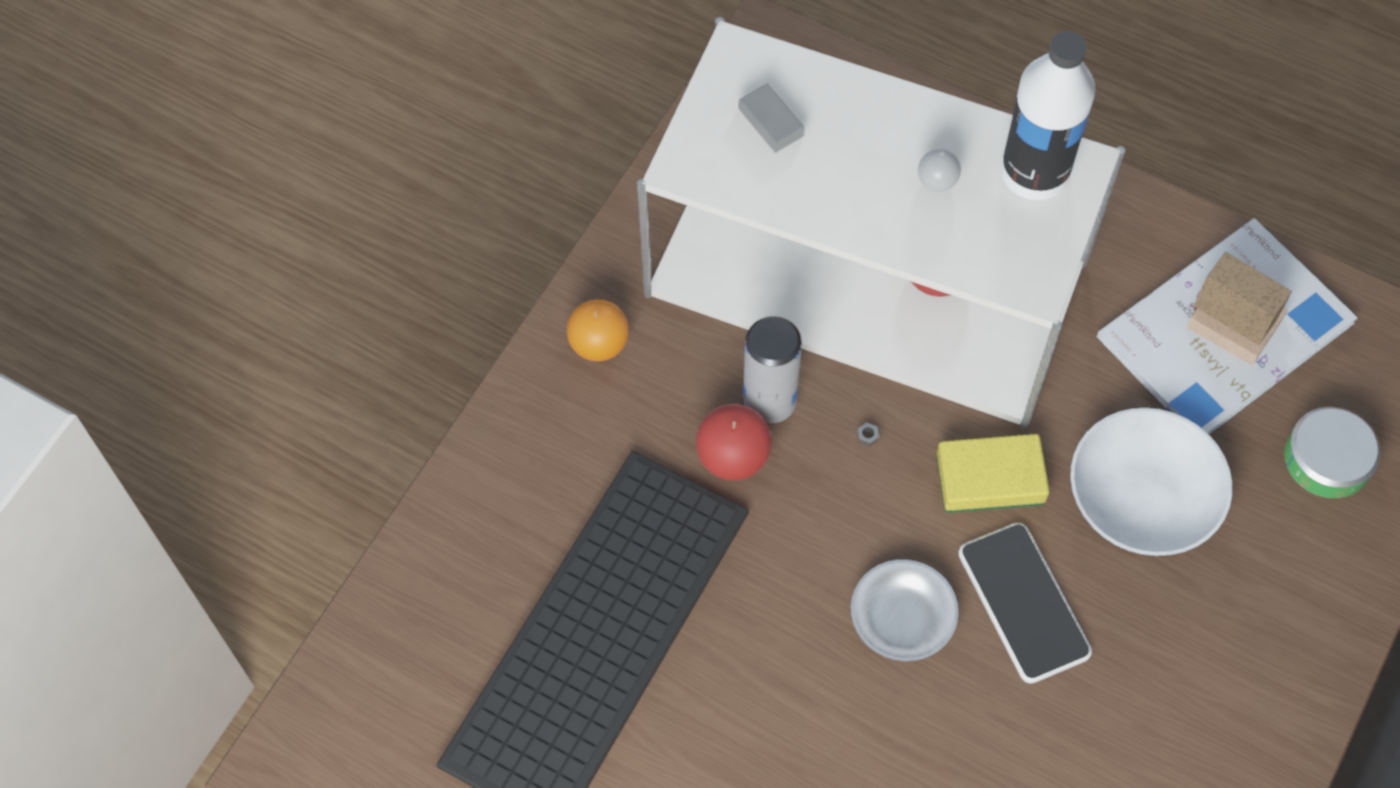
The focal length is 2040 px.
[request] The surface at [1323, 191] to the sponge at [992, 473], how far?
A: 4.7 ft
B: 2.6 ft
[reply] A: 4.7 ft
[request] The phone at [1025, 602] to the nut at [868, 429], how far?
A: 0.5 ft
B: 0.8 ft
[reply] B: 0.8 ft
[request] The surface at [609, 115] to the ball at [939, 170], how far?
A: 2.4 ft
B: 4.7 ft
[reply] B: 4.7 ft
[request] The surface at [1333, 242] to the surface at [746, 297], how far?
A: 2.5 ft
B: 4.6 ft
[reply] B: 4.6 ft
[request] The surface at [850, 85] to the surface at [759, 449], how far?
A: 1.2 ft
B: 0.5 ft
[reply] A: 1.2 ft
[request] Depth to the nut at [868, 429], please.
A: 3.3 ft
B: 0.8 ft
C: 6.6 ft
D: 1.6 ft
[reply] C: 6.6 ft
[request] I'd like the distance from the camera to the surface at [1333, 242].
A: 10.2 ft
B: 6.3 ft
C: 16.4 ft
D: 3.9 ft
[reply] A: 10.2 ft
